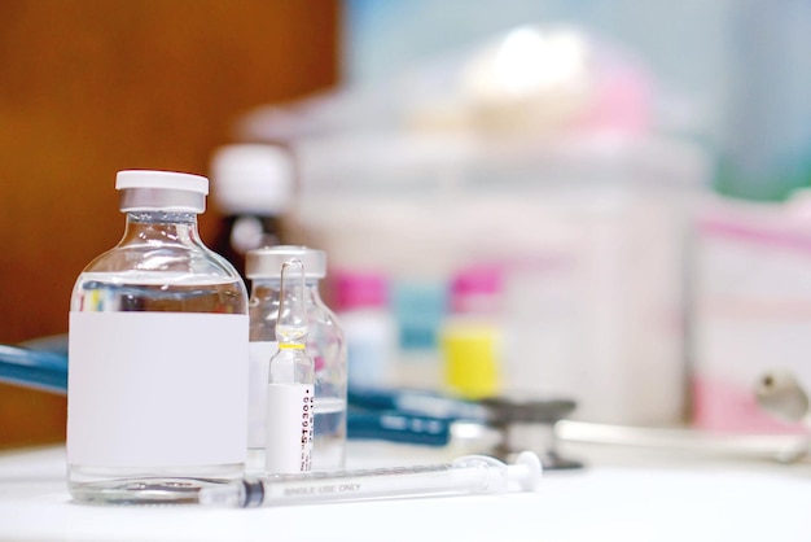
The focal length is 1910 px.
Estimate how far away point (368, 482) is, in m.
0.449
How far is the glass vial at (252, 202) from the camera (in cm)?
67.2
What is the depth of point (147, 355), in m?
0.438
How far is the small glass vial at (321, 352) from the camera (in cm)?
47.8
